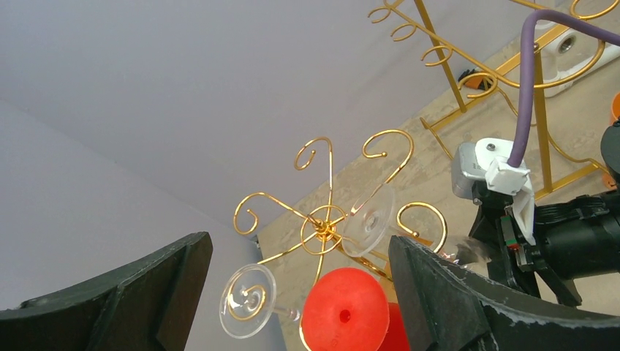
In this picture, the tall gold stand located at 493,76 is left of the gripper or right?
Right
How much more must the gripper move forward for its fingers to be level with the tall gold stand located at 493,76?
Approx. 0.191m
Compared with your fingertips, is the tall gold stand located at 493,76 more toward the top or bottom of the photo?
Top
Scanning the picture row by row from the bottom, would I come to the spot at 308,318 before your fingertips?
Yes
